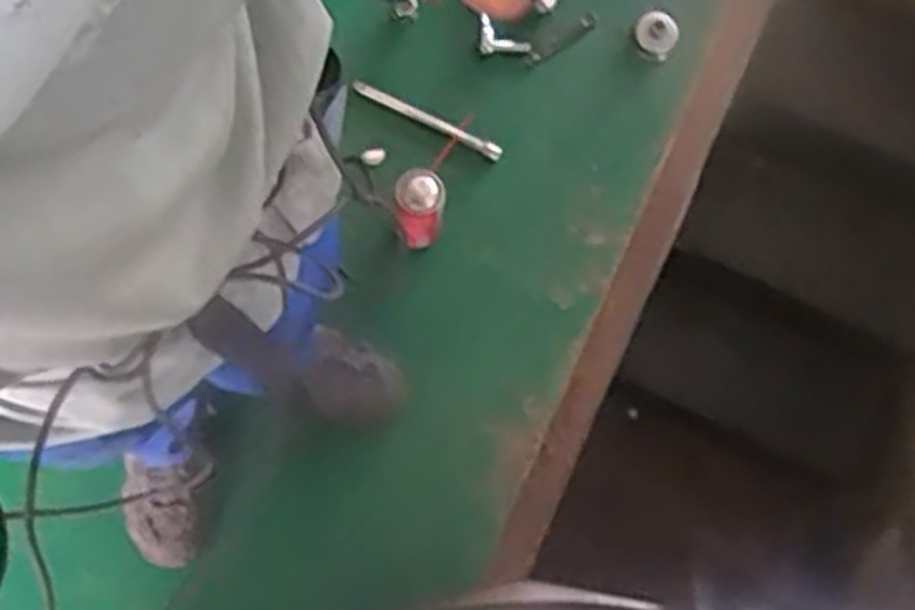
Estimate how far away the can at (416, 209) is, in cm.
148.5
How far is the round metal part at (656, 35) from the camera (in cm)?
164.7
